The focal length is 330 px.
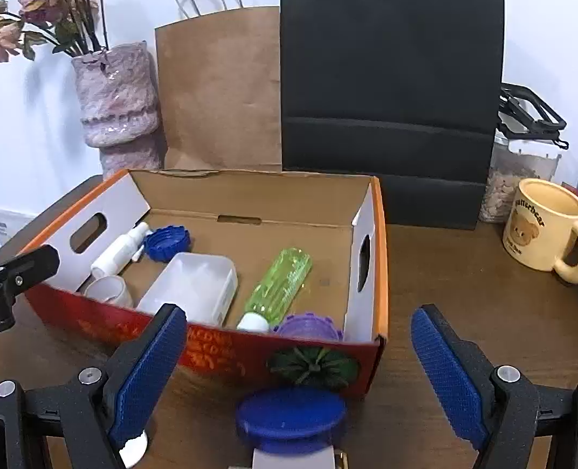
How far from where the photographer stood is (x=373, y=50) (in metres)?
0.303

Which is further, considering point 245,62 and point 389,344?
point 245,62

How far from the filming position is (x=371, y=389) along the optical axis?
0.217 meters

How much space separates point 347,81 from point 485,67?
0.513ft

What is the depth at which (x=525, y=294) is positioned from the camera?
0.274m

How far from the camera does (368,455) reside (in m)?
0.173

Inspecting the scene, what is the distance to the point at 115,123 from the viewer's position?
0.411 metres

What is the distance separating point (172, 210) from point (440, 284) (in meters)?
0.344

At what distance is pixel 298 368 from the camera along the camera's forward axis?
0.195 metres

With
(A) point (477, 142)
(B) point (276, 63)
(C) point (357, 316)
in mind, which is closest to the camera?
(C) point (357, 316)

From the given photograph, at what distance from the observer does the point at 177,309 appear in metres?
0.105

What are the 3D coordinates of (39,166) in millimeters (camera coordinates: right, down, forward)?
(-639, -162, 657)

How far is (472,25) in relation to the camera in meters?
0.255

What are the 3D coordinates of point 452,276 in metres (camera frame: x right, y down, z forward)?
(0.167, 0.045, 0.310)

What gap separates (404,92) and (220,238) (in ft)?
0.875

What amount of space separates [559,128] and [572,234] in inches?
5.64

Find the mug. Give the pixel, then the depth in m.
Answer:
(548, 229), 0.273 m

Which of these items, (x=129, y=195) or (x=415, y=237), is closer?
(x=415, y=237)
